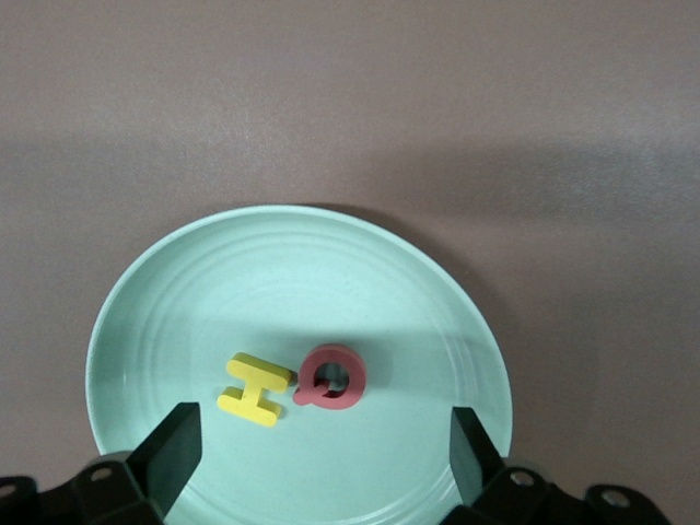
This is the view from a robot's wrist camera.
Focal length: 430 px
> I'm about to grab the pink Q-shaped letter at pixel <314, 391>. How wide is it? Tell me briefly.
About 3.3cm, judging by the image.
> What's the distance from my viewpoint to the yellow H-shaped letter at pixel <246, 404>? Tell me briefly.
Approximately 21.1cm.
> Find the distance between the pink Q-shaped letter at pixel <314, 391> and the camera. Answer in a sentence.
It's about 20.5cm away.
